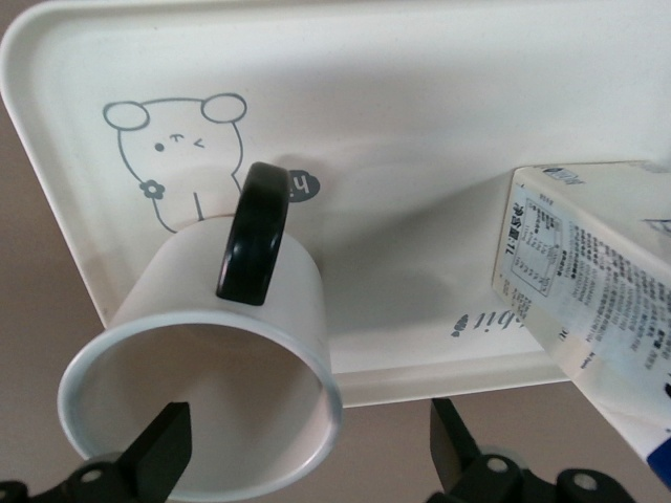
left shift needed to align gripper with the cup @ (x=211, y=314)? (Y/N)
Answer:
Y
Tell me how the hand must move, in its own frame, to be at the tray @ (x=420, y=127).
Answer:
right: 4.7 cm, up: 11.8 cm, forward: 2.9 cm
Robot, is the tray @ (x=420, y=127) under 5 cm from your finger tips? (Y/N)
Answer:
N
